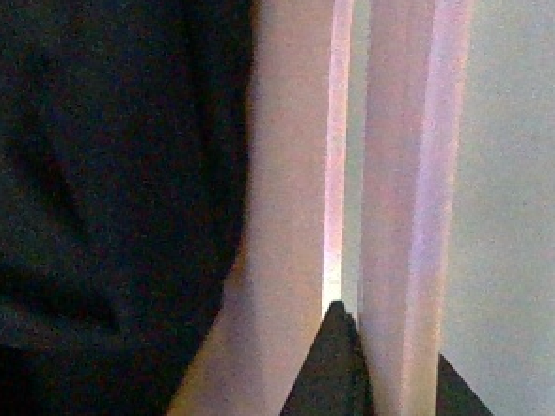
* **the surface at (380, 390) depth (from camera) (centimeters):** 8.6
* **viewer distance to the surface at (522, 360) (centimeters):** 35.6
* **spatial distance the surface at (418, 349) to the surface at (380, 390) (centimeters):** 1.1
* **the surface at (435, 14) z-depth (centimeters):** 6.5
